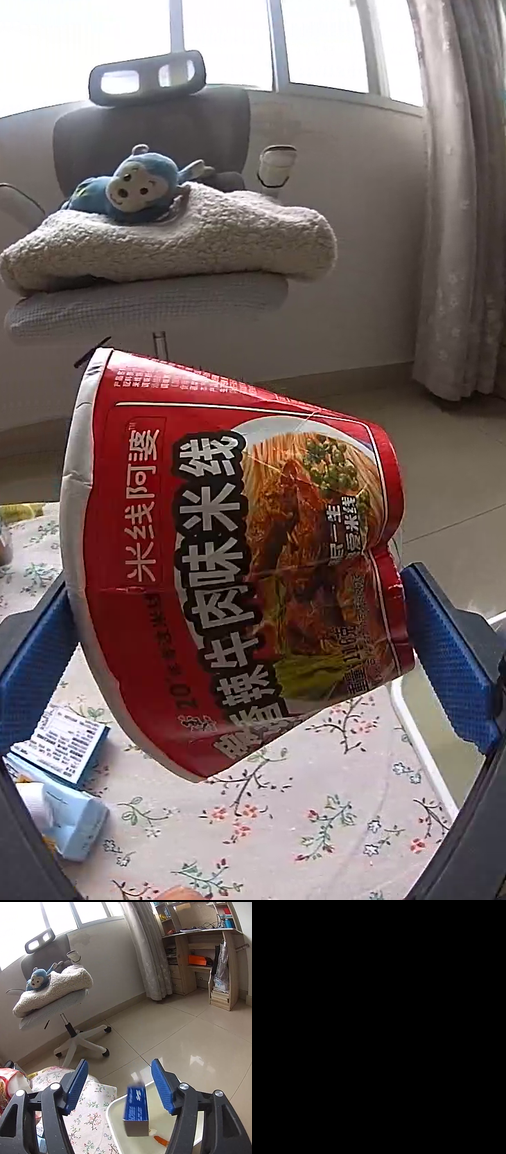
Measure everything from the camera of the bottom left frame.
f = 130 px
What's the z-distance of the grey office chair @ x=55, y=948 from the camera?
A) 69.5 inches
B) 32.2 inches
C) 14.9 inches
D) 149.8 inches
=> B)
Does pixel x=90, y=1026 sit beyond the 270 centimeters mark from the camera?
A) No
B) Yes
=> A)
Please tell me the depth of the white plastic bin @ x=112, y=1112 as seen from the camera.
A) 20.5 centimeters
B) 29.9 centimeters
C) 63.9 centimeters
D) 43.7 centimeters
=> B)
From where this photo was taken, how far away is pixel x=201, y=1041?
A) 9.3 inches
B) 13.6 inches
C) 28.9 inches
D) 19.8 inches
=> C)
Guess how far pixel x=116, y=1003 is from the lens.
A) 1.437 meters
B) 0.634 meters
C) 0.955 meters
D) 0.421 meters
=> A)
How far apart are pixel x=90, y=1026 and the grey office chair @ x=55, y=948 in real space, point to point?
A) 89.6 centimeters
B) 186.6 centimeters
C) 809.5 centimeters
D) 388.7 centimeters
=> A)
